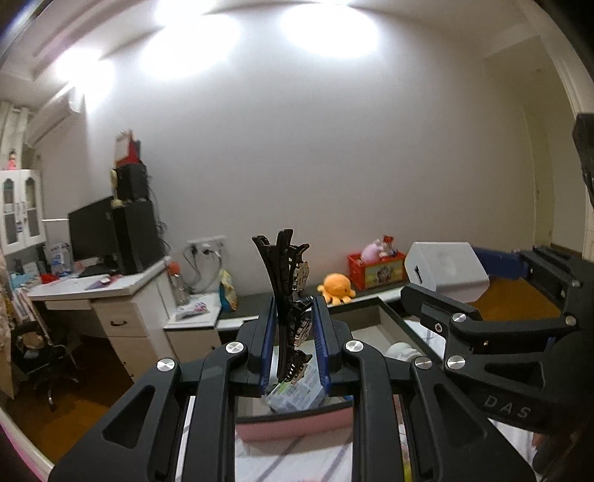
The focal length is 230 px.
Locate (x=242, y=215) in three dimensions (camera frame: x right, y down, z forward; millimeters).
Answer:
(-289, -168, 1320)

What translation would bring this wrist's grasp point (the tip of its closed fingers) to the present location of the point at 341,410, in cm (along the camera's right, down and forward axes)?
(5.7, 15.6, 7.6)

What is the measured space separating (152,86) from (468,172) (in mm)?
2505

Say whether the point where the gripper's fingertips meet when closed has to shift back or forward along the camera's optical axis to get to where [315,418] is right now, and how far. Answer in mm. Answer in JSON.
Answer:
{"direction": "forward", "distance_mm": 74}

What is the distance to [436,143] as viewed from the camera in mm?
1341

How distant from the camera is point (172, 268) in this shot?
3.969ft

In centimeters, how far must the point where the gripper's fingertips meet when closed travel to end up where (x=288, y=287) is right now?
2.3

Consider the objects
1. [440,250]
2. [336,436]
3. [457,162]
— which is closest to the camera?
[440,250]

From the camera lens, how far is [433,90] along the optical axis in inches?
49.21

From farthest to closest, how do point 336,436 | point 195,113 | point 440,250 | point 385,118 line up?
1. point 385,118
2. point 195,113
3. point 336,436
4. point 440,250

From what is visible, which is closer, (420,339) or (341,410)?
(341,410)

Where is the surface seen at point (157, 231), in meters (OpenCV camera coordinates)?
(-0.836, -0.077, 1.262)

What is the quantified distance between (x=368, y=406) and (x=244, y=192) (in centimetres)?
132.6

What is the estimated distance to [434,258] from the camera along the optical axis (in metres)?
0.11

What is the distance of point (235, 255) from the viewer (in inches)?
53.72

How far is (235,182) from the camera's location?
1275 millimetres

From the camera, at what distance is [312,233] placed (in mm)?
1382

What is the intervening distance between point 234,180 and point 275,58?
2.888 ft

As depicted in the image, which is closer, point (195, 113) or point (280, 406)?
point (280, 406)

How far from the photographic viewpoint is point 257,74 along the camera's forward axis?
1144 millimetres

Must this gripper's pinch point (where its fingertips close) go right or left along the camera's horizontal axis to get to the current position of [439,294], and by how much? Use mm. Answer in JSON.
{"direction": "right", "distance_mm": 76}

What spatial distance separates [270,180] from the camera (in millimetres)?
1293

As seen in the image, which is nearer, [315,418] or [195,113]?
[315,418]

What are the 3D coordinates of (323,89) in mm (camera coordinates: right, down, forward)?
(204, -983, 1204)

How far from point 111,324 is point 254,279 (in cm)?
89.6

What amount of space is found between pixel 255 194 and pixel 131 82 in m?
1.34

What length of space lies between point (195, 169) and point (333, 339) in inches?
54.40
